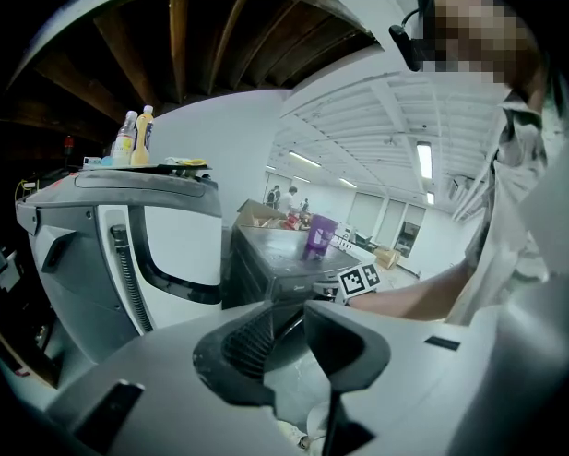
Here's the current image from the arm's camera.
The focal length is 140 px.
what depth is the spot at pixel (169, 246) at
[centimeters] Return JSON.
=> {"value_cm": 31.6}
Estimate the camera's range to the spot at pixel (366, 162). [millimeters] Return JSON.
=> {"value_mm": 3112}
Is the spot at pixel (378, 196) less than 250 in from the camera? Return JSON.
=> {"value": true}
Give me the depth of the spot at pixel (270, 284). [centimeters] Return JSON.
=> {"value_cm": 43.9}
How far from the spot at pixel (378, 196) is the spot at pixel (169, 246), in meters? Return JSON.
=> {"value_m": 5.789}
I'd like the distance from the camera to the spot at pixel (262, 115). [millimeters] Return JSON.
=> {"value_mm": 1481}
